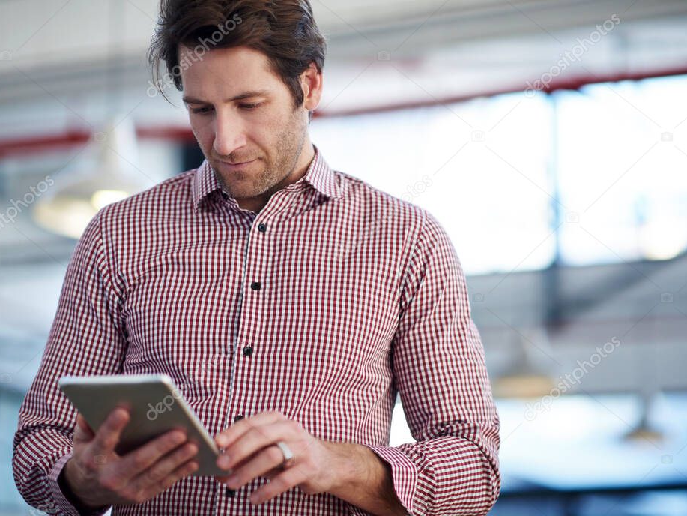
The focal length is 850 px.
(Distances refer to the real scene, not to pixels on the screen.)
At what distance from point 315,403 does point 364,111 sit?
9.23ft

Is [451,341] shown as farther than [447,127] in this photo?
No

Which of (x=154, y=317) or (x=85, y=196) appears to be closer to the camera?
(x=154, y=317)

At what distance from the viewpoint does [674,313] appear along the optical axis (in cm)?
333

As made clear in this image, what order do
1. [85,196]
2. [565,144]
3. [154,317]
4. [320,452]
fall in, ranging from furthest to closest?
[565,144]
[85,196]
[154,317]
[320,452]

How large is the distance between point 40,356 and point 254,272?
11.1 ft

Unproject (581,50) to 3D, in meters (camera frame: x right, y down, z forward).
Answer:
(0.99, -0.86, 3.51)

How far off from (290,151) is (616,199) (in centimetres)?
229

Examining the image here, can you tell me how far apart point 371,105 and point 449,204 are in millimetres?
627

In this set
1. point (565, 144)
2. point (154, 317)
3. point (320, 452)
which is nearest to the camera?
point (320, 452)

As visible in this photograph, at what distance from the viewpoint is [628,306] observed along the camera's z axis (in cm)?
341

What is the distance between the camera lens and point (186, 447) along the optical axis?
0.96m

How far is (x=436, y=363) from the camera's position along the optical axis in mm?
1288

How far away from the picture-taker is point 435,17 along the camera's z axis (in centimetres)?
369

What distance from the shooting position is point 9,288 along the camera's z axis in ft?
14.8

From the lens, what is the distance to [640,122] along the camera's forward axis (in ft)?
11.0

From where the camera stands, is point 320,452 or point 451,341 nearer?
point 320,452

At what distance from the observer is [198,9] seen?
1359mm

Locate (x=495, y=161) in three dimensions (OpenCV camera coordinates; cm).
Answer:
(64, -40, 355)

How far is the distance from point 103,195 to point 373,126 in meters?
1.42

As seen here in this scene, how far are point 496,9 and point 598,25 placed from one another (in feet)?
1.41

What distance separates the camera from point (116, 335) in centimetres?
132

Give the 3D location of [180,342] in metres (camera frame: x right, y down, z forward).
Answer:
(-0.24, 0.12, 1.25)
